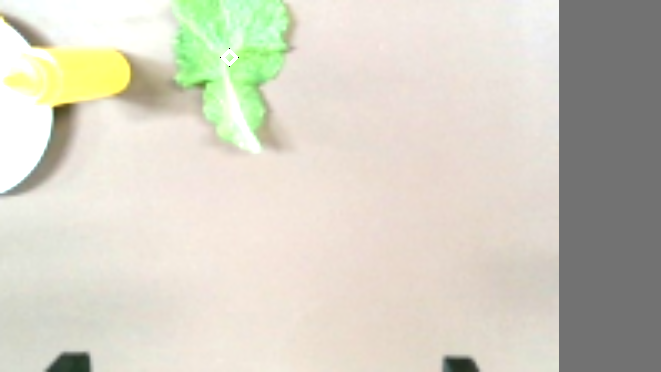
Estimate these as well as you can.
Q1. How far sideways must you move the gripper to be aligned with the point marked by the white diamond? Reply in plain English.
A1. For the point marked by the white diamond: 6.4 centimetres left.

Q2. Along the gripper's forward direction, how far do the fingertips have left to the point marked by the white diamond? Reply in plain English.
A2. Still 42.5 centimetres.

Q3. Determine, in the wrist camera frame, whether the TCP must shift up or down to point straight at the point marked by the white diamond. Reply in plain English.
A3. Up, in the image.

